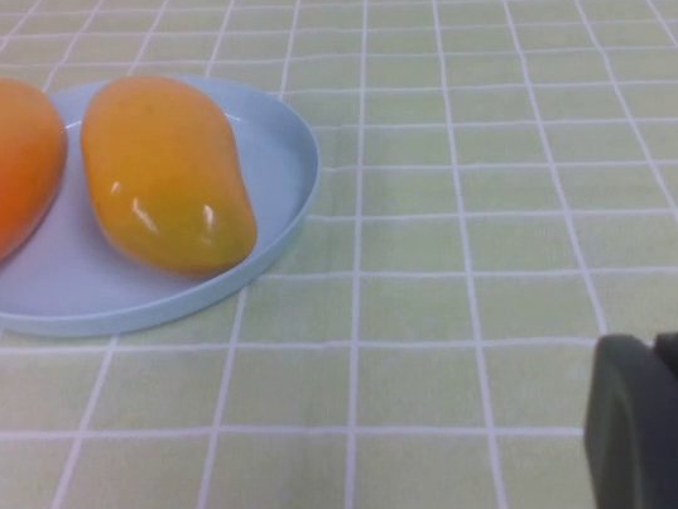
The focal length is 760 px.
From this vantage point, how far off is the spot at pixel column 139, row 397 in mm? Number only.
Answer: 301
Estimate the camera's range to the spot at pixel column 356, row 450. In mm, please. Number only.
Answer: 275
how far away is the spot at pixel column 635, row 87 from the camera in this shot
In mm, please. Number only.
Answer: 467
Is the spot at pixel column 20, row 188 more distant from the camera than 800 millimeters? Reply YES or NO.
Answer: NO.
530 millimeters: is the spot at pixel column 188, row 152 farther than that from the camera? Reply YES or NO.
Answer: NO.
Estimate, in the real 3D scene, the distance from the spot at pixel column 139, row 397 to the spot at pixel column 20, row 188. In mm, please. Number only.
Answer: 112
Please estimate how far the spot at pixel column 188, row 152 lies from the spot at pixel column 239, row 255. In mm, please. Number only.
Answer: 50
